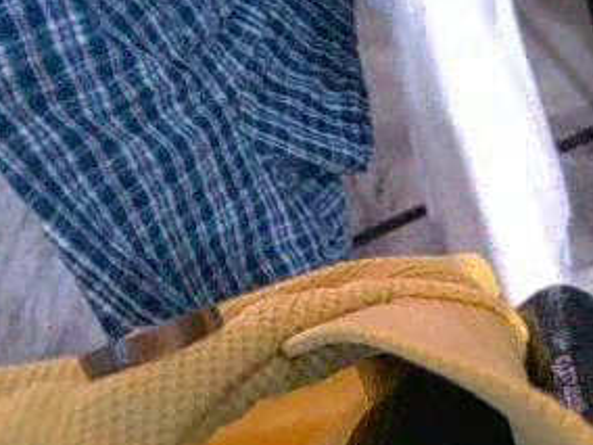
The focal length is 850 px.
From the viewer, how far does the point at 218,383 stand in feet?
0.22

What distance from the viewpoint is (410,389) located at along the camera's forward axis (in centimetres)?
6.4

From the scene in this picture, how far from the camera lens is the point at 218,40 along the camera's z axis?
0.54m

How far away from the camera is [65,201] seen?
1.501 feet

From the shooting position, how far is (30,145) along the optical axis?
444 millimetres

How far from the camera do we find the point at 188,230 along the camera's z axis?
511 mm

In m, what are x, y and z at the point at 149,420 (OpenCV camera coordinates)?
(-0.011, 0.015, 0.066)

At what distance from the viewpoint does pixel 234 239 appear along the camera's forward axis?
21.05 inches

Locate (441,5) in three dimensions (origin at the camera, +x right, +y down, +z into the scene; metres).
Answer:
(0.091, -0.135, 0.526)

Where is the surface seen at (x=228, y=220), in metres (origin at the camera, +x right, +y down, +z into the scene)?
(-0.040, -0.001, 0.532)

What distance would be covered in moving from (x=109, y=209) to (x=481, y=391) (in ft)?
1.42

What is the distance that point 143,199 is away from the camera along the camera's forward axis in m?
0.49

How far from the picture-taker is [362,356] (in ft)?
0.22
